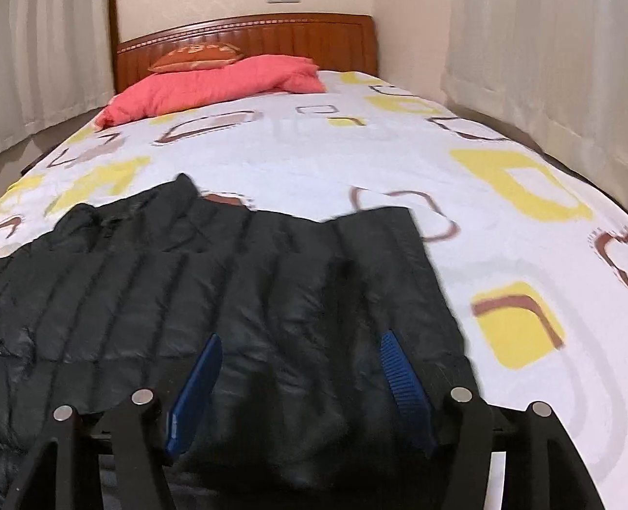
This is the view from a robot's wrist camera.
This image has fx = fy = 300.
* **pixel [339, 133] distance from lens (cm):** 53
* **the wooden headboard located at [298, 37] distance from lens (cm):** 118
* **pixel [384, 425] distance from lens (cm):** 12
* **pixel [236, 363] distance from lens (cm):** 15
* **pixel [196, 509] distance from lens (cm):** 9
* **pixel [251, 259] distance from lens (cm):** 22
